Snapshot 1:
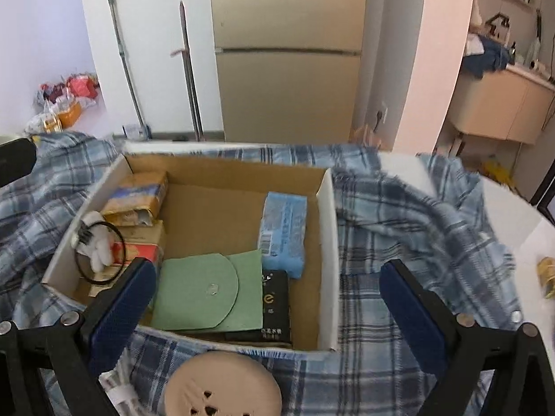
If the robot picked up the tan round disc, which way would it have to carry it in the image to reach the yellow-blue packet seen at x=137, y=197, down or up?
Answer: up
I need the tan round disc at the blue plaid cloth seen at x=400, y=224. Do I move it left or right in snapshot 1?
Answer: right
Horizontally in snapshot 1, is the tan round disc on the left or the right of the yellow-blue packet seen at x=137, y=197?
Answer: right
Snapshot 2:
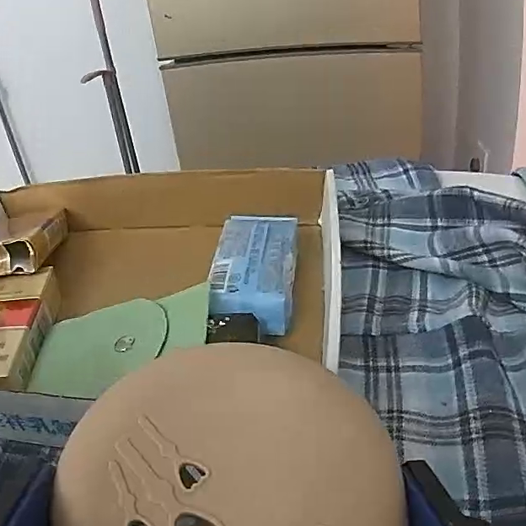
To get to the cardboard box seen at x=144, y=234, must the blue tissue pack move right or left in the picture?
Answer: left
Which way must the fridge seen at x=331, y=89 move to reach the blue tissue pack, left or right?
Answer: left
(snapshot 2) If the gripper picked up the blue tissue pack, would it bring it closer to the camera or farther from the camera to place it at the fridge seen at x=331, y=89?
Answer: farther
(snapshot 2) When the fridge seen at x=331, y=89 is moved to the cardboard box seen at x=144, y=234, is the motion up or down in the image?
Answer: down
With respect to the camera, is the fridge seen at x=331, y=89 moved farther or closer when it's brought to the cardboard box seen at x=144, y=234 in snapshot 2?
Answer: closer
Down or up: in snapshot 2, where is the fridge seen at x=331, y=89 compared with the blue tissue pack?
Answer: up
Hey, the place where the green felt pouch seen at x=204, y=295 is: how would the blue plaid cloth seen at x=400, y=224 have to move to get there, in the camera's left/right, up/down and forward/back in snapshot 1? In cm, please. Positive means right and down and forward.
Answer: [-18.8, 4.5, -6.0]
